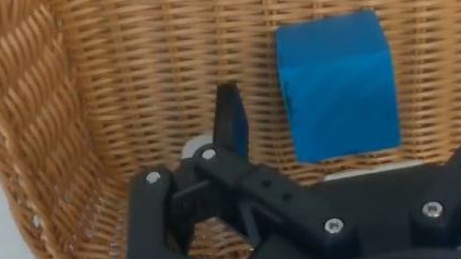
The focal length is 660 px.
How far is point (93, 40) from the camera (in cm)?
33.1
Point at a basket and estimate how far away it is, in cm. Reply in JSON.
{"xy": [24, 57], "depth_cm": 30.7}
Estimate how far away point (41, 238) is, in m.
0.335
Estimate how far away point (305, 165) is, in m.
0.372
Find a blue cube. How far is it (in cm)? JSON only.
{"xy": [337, 83], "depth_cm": 28.4}
